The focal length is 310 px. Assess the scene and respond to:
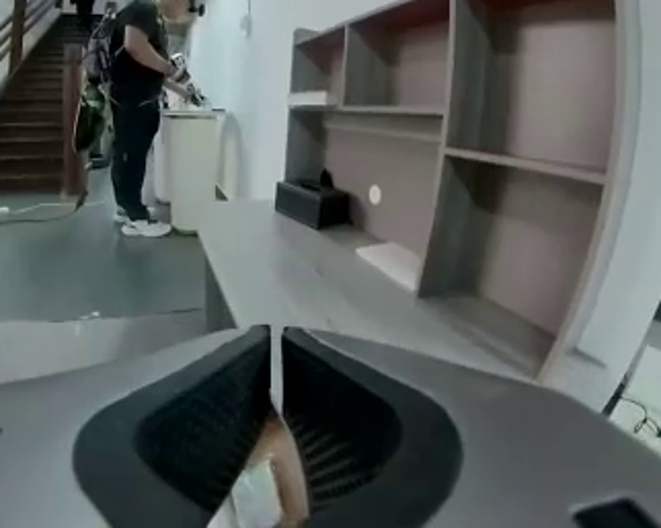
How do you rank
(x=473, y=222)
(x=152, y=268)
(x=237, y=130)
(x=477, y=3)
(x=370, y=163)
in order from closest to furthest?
1. (x=477, y=3)
2. (x=473, y=222)
3. (x=370, y=163)
4. (x=152, y=268)
5. (x=237, y=130)

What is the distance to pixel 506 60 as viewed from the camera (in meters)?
0.456

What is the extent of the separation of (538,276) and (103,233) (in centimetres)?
203.8

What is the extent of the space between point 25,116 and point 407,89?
4.173m

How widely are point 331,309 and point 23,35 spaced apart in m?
5.972

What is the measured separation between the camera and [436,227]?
54.9 centimetres

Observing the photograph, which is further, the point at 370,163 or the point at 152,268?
the point at 152,268

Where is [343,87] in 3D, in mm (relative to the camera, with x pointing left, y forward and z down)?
(-43, 657, -412)

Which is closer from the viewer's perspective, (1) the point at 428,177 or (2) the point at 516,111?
(2) the point at 516,111

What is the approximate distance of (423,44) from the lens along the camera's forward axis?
1.912ft

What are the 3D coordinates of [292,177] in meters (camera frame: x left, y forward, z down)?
(0.125, 1.014, -0.289)

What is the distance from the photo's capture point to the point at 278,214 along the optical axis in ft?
3.106

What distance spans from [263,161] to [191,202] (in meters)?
0.568

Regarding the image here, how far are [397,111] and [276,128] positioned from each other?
39.03 inches

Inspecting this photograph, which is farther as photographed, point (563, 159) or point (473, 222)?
point (473, 222)

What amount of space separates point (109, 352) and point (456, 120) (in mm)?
1319

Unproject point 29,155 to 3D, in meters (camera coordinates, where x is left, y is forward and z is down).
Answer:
(2.990, 2.087, -0.911)

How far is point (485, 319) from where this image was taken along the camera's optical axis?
539 millimetres

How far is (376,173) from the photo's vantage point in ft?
2.678

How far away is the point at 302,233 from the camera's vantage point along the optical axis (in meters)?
0.830

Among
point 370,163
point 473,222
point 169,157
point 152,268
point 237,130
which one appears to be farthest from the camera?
point 237,130

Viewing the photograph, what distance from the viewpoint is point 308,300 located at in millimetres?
535

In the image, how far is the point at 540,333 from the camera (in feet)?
1.657
